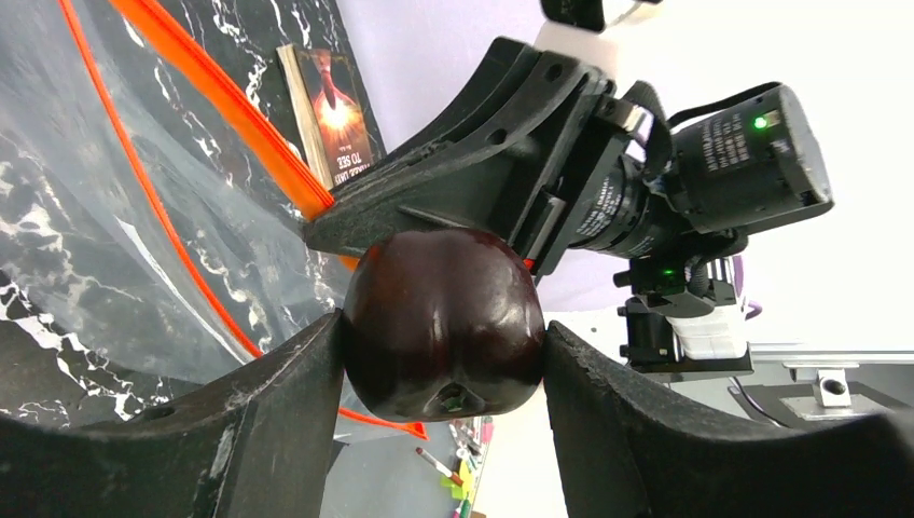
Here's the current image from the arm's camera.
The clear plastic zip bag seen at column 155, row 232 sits 369 mm from the camera.
